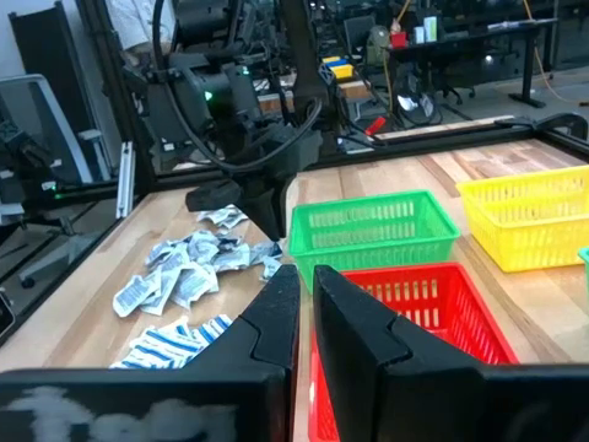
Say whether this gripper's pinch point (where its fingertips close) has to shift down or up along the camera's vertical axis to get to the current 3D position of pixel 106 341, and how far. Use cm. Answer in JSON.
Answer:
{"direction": "down", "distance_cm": 9.6}

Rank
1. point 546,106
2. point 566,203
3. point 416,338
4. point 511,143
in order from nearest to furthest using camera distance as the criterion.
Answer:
point 416,338 < point 566,203 < point 511,143 < point 546,106

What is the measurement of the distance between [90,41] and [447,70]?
12.161ft

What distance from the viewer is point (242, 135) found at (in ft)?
1.340

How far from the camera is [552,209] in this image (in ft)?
1.479

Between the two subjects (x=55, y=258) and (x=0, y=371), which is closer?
(x=0, y=371)

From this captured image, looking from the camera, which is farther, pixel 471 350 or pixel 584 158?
pixel 584 158

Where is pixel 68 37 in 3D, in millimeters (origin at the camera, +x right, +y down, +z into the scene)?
(-1858, -1506, 3155)

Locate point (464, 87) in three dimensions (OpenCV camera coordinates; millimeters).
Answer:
(1839, -1445, 4393)

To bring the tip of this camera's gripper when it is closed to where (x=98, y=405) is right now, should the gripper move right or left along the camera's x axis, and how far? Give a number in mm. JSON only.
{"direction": "left", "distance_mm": 22}

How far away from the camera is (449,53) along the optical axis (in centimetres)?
362.3

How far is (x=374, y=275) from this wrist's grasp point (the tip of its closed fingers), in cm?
21.4

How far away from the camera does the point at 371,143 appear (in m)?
0.764

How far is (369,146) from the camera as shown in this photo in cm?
75.0

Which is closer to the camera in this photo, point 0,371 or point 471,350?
point 471,350

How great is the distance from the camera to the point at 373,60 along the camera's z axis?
144.01 inches

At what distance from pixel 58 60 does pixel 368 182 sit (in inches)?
140.29

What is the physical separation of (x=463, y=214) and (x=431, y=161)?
8.45 inches

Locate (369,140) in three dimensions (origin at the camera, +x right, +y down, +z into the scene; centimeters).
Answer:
(14.4, -15.5, 77.4)

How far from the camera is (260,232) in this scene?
53.3cm

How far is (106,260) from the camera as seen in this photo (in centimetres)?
52.5

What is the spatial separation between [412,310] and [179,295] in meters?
0.234

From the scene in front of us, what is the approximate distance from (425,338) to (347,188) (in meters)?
0.570

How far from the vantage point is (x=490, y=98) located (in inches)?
166.08

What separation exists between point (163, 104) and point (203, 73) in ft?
0.151

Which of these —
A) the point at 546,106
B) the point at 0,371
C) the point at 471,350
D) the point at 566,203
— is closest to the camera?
the point at 471,350

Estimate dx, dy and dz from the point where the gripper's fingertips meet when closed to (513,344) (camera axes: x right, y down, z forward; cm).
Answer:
(15.8, 7.4, 19.4)
